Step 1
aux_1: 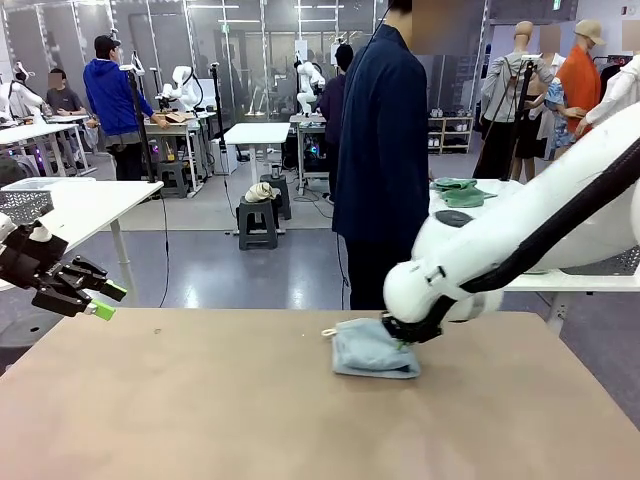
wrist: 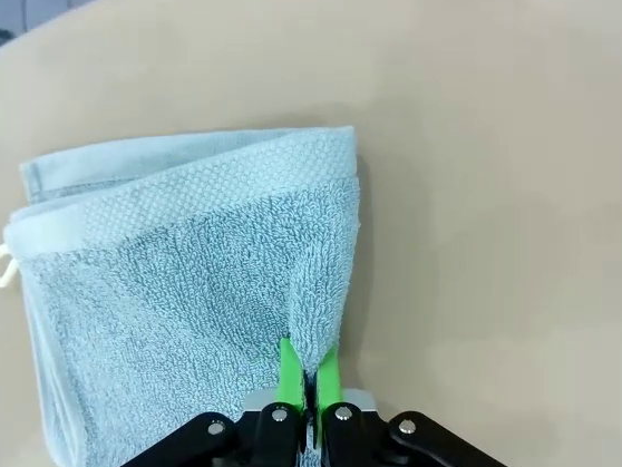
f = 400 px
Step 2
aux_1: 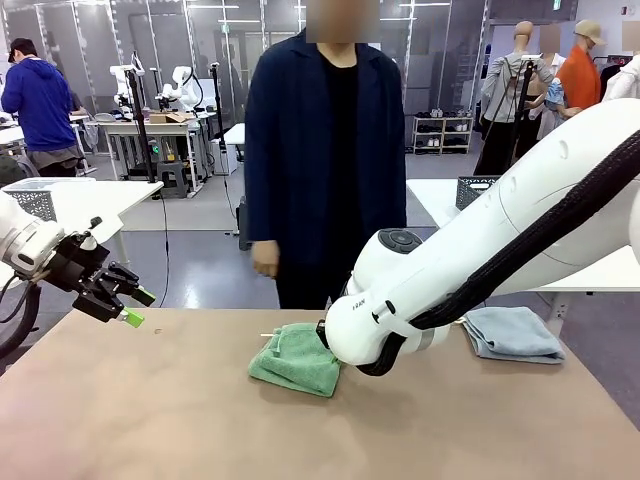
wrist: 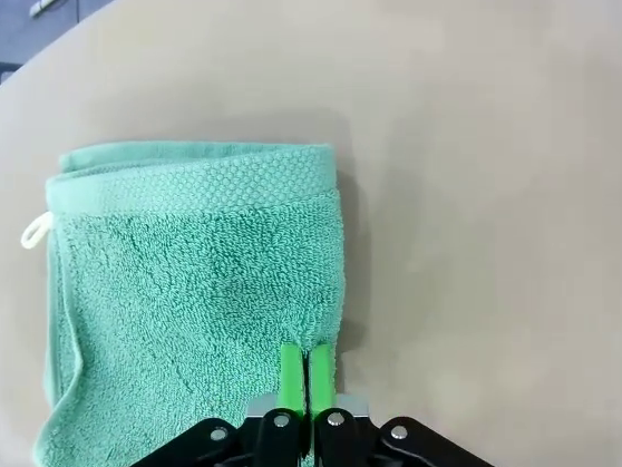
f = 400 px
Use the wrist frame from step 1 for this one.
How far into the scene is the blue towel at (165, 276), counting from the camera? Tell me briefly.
0.143 m, roughly.
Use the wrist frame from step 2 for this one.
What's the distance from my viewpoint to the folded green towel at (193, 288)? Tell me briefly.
Approximately 0.149 m.
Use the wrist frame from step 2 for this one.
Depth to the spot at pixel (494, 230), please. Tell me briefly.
It's roughly 0.150 m from the lens.
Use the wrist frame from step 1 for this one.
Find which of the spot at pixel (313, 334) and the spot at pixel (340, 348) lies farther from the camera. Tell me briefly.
The spot at pixel (340, 348) is further.
